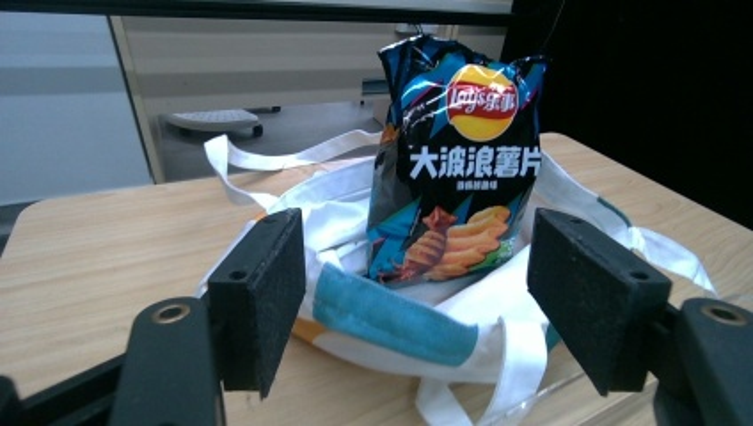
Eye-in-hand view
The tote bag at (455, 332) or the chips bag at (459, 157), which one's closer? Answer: the tote bag
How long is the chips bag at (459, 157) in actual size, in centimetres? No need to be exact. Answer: 18 centimetres
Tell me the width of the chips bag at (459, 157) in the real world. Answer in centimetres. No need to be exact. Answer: 13 centimetres
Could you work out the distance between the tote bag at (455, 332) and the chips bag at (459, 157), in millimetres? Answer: 133 millimetres
